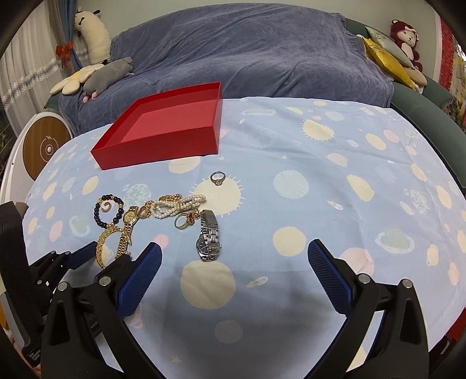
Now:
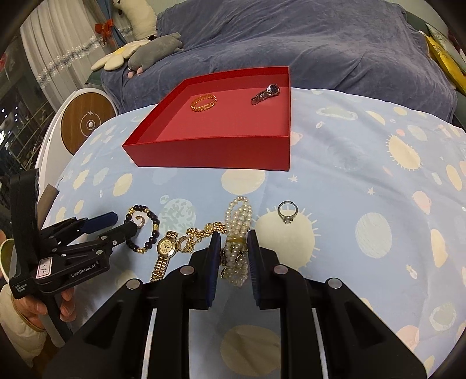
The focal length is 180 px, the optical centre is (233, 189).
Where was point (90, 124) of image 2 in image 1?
[49, 149]
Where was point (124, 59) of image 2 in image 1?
[80, 83]
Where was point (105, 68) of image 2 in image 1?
[63, 92]
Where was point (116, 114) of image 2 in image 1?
[72, 137]
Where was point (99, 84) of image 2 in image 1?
[57, 109]
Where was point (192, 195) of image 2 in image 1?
[147, 180]
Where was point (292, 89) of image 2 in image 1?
[224, 100]
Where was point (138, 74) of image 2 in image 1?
[92, 99]
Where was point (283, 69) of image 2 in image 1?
[216, 84]
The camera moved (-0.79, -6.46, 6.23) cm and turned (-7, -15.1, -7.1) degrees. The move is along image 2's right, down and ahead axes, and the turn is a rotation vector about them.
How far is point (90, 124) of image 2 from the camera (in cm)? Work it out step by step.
Same point in image 1: (49, 149)
Lens distortion: too large to triangulate
Estimated depth: about 82.5 cm
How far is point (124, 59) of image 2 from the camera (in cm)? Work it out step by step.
Same point in image 1: (80, 83)
Lens distortion: too large to triangulate
Estimated depth: about 84.9 cm
